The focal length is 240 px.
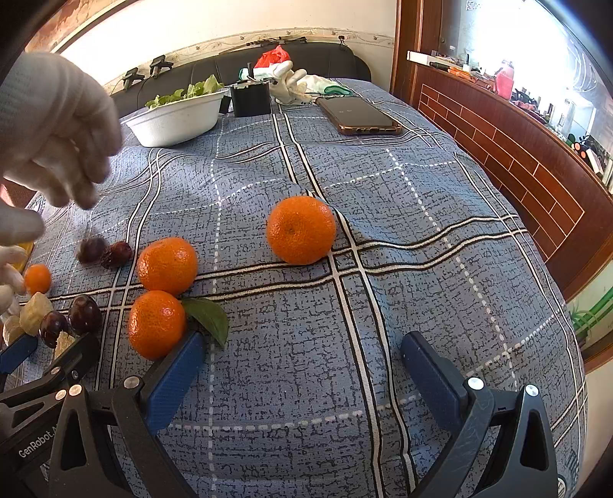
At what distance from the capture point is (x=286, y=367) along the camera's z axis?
101mm

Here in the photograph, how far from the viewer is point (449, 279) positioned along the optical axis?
119 millimetres

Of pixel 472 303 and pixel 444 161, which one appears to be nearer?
pixel 472 303

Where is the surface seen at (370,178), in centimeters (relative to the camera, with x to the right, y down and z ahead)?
(5.3, -6.8, 17.2)

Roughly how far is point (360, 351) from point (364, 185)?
0.125 meters

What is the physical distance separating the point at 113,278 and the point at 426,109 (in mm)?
1294

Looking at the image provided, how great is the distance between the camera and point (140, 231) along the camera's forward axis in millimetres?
157

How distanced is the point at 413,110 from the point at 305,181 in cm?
28.8

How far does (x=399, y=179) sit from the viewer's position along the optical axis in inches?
6.53

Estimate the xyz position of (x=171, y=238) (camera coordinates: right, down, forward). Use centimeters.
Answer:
(-7.4, -1.5, 11.8)

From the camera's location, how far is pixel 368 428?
7.7 centimetres

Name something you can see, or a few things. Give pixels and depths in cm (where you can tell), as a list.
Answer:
- brick-patterned wooden wall (516,154)
- phone (358,116): 24.6 cm
- black box (251,98): 26.5 cm

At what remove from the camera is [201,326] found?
11.4 cm

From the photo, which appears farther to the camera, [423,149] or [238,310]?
[423,149]

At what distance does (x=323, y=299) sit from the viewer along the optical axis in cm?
12.1

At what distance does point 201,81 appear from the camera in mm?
950

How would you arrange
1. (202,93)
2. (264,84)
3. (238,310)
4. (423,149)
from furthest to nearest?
1. (264,84)
2. (202,93)
3. (423,149)
4. (238,310)

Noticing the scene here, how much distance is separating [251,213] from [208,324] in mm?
87
